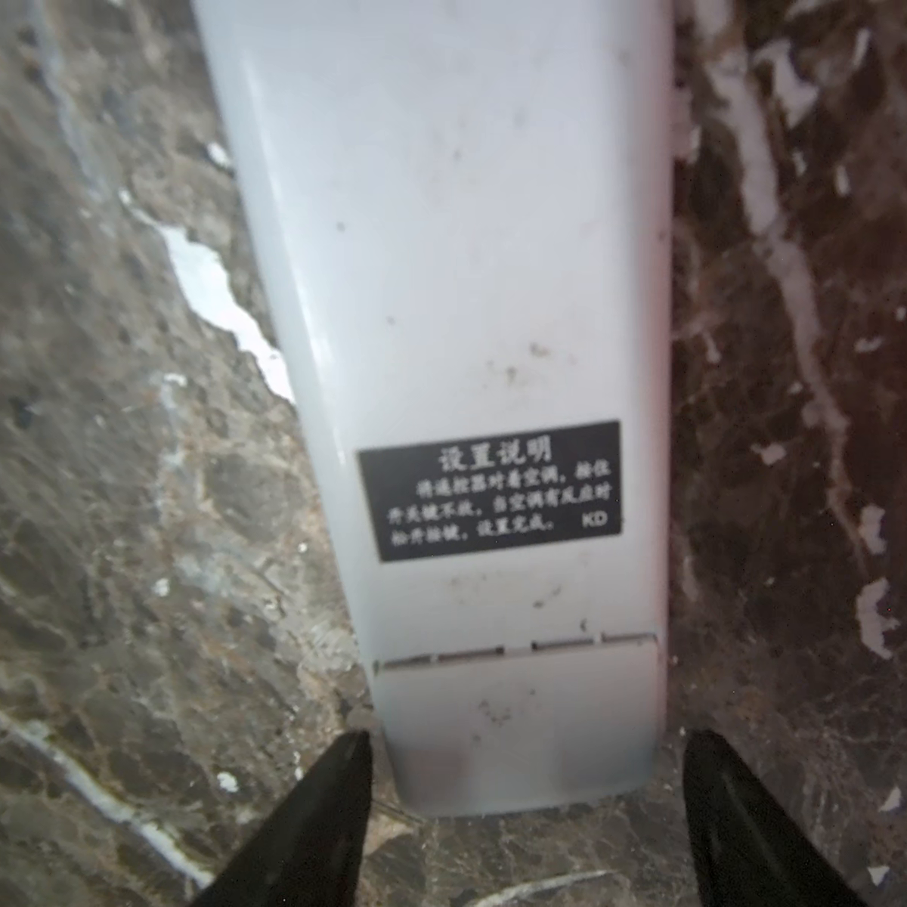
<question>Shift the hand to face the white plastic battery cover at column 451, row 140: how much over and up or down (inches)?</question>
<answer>left: 0.3, up: 3.7</answer>
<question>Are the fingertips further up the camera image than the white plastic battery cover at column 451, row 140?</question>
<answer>no</answer>
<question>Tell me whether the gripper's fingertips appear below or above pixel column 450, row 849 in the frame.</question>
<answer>above</answer>
